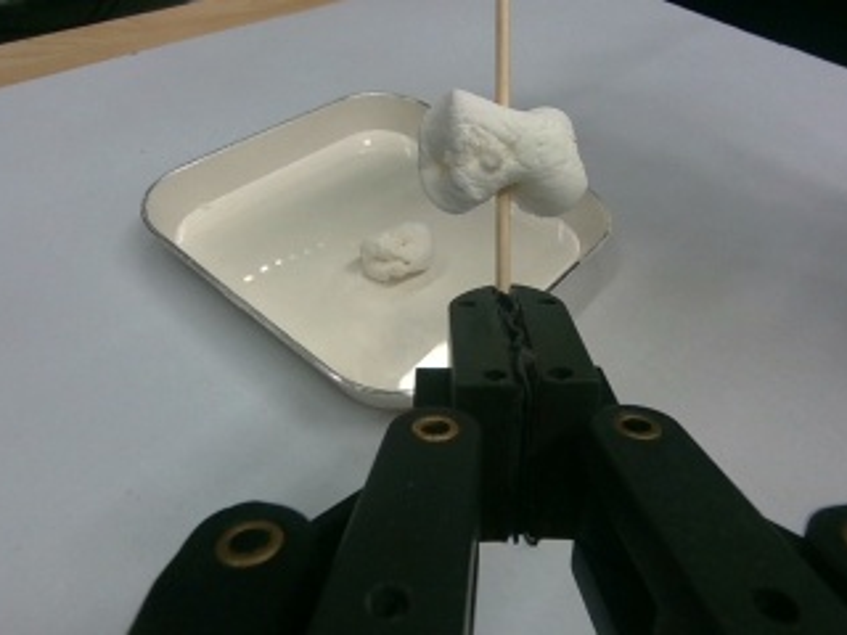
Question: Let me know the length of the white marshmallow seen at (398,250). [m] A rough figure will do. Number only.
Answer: 0.03

